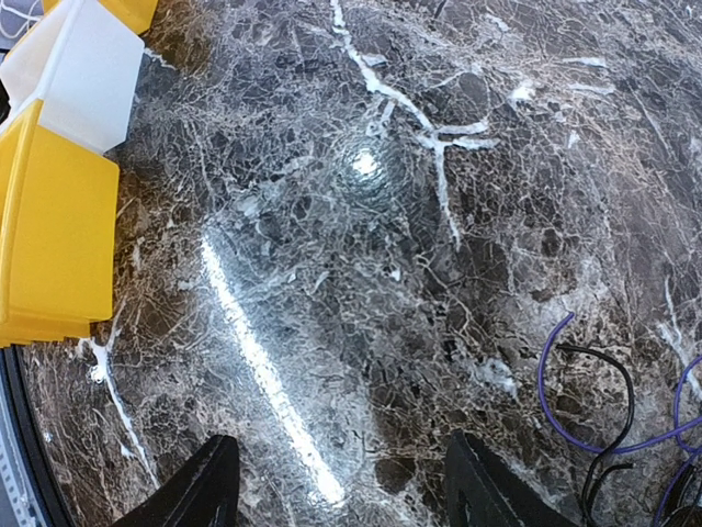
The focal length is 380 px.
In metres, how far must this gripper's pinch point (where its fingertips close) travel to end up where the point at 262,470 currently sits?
0.075

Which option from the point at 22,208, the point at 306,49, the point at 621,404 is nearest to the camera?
the point at 621,404

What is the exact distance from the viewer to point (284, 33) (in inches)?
7.60

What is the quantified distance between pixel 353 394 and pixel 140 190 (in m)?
0.171

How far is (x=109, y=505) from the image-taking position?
0.565 ft

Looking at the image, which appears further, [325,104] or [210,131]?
[210,131]

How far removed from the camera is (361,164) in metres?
0.160

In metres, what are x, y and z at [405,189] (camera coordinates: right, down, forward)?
(0.027, -0.031, 0.151)

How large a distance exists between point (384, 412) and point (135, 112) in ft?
0.813

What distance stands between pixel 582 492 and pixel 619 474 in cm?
1.6

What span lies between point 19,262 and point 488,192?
21.2 cm

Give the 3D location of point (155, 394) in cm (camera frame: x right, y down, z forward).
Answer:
(-9.7, 6.8, 17.3)

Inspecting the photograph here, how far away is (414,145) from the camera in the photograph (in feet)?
0.504

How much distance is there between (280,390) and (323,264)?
5.7 cm

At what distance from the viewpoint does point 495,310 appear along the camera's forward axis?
13.1cm

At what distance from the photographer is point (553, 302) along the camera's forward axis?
0.124 m

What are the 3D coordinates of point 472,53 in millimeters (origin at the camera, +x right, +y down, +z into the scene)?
(63, -101, 153)

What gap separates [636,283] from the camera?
4.48 inches

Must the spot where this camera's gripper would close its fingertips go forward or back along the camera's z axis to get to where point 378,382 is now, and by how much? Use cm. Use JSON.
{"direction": "forward", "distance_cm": 4.6}

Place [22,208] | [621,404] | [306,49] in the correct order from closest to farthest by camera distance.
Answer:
[621,404], [22,208], [306,49]

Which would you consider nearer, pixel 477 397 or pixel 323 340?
pixel 477 397

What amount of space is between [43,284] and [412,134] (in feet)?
0.627

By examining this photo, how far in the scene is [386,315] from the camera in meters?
0.144

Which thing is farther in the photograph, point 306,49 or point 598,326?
point 306,49

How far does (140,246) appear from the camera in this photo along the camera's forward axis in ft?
0.638

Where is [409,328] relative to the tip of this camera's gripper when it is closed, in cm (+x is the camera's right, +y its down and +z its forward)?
(2.6, -2.7, 4.7)

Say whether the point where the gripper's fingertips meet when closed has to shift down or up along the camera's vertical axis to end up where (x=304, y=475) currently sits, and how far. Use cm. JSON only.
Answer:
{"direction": "down", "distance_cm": 3.7}
